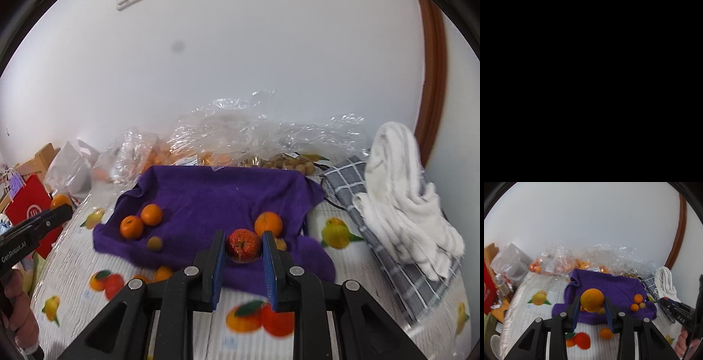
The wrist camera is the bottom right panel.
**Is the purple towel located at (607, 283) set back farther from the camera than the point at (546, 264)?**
Yep

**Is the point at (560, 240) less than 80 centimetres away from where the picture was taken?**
Yep

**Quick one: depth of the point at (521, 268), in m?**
0.351 metres

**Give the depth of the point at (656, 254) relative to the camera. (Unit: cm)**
46.8 centimetres

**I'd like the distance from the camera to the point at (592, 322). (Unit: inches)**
8.4 inches

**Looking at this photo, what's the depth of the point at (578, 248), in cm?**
42.0 centimetres

